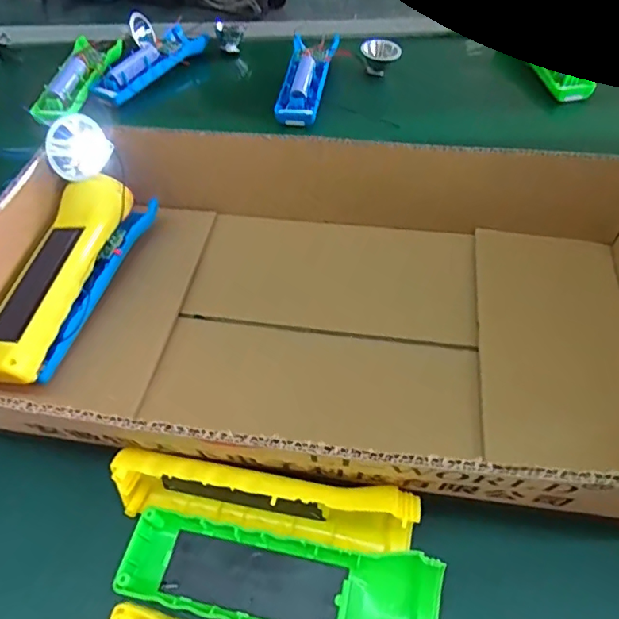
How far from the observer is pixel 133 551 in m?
0.267

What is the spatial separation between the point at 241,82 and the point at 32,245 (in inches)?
15.45

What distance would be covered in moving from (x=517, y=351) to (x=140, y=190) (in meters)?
0.292

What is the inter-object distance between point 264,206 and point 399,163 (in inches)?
4.41

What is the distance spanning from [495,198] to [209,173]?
20.7cm

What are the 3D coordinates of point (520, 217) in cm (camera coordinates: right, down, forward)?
(15.4, -6.7, 37.2)

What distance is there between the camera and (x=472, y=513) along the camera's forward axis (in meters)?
0.277

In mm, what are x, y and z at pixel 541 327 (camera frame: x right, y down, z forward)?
(153, 12, 337)

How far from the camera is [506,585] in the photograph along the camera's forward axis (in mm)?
260

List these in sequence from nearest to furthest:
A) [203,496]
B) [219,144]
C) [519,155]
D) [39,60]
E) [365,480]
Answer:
[365,480] < [203,496] < [519,155] < [219,144] < [39,60]

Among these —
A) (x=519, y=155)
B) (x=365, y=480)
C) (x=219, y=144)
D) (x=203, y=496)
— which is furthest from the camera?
(x=219, y=144)

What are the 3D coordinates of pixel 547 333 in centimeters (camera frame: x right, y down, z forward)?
(15.6, 1.6, 33.4)

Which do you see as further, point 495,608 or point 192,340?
point 192,340

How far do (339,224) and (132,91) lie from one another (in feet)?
1.001

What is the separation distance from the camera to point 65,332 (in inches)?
12.60

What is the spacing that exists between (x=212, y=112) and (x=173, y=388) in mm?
433

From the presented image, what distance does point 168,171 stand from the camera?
37.9 centimetres

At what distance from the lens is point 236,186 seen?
15.33 inches

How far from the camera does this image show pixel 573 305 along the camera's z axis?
1.133 feet

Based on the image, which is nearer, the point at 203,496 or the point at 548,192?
the point at 203,496

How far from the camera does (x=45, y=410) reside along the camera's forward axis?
23.0cm

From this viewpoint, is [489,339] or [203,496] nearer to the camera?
[203,496]

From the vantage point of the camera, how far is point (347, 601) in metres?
0.247
